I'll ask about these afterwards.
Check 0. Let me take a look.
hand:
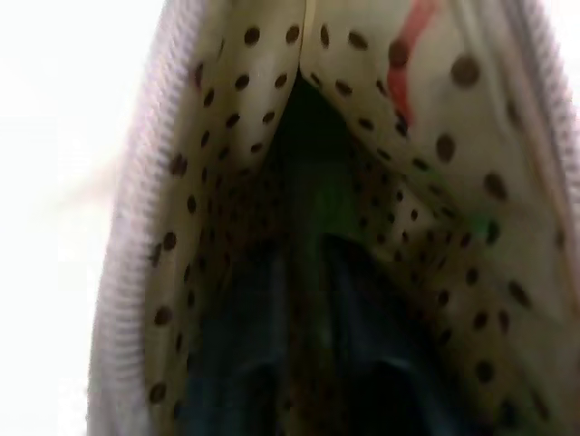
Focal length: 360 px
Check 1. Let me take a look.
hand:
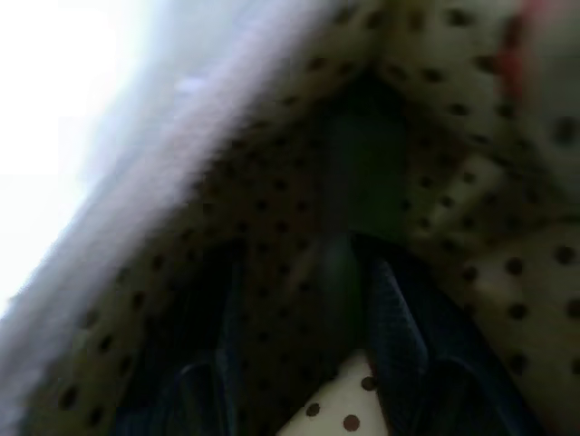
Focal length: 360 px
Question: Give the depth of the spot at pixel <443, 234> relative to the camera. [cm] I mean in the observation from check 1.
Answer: Roughly 8.7cm.

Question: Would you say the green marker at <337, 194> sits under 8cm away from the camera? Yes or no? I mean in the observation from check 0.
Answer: no

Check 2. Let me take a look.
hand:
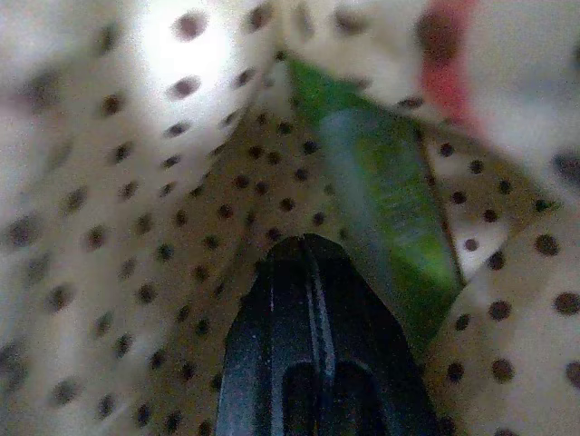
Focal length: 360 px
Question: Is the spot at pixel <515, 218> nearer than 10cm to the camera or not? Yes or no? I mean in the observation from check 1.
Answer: yes

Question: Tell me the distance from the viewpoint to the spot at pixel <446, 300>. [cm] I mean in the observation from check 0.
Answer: Depth: 7.1cm.

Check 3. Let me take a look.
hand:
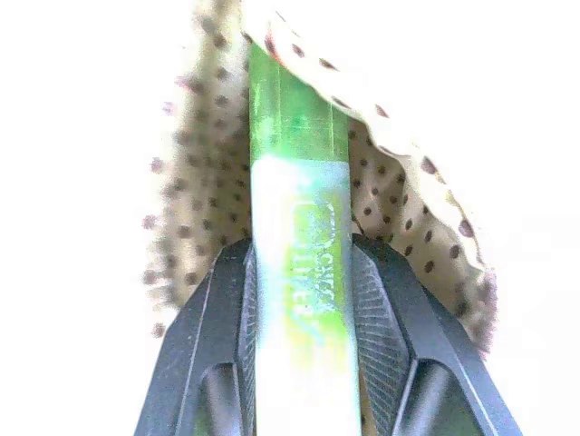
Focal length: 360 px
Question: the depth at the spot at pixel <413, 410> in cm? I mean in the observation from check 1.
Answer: Maybe 6.3cm.

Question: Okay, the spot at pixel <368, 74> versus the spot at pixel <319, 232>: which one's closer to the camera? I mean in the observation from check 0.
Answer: The spot at pixel <368, 74> is in front.

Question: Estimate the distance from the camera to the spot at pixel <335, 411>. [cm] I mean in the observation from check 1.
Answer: Roughly 8.2cm.

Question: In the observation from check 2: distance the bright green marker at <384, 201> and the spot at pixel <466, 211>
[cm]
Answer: Approximately 2.4cm.

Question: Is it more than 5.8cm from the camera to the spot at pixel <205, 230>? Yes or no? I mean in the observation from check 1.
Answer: yes

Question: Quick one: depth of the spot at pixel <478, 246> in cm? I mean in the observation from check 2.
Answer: Roughly 9.5cm from the viewpoint.

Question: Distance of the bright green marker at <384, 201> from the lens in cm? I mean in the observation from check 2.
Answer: It's about 9.5cm away.

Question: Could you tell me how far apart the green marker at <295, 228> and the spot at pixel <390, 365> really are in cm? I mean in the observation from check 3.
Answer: I get 3.5cm.

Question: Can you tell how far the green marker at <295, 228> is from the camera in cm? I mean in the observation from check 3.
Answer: 8.3cm, roughly.

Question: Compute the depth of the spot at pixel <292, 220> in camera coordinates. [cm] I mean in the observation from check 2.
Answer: Estimated at 10.1cm.

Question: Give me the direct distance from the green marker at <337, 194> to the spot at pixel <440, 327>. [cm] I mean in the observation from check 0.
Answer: It comes to 5.0cm.

